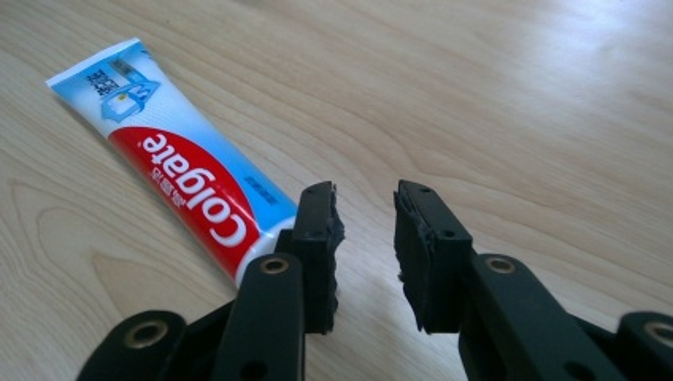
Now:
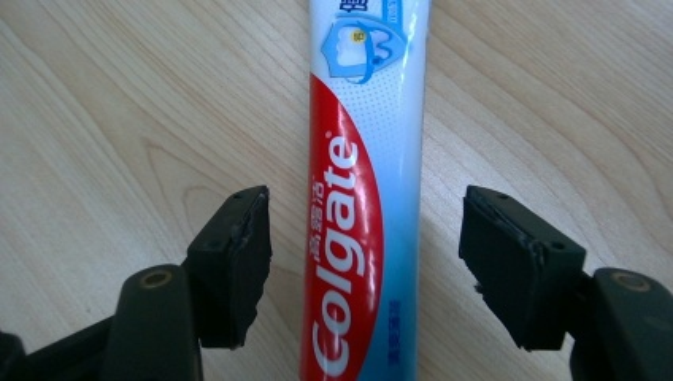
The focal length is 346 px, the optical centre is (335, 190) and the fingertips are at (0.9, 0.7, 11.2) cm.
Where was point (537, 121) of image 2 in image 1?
[316, 122]
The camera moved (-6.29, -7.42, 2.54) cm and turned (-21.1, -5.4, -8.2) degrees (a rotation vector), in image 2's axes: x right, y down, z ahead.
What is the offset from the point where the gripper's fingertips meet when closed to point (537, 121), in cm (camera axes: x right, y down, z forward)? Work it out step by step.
Match in image 1: (316, 122)
Lens distortion: small
Corrected for the turn = (316, 122) rotated by (21.1, 5.4, 8.2) degrees = (370, -28)
Shift in x = 370 - 537 = -167 px
Pixels from centre = 370 - 335 = 35 px
Depth = (focal length × move right - pixels from centre × move ahead) / shift = (346 × (-6.29) - 35 × 2.54) / (-167) = (-2176.34 - 88.9) / (-167) = -2265.24 / (-167) = 13.6 cm
Right of the camera = (x - centre x) × depth / focal length = (537 - 335) × 13.6 / 346 = 7.9 cm
Down from the camera = (y - centre y) × depth / focal length = (121 - 190) × 13.6 / 346 = -2.7 cm
From the fingertips = (right, down, depth) - fingertips = (7.9, -2.7, 13.6) - (0.9, 0.7, 11.2) = (7.0, -3.4, 2.4) cm
Is that point where the fingertips would close? no
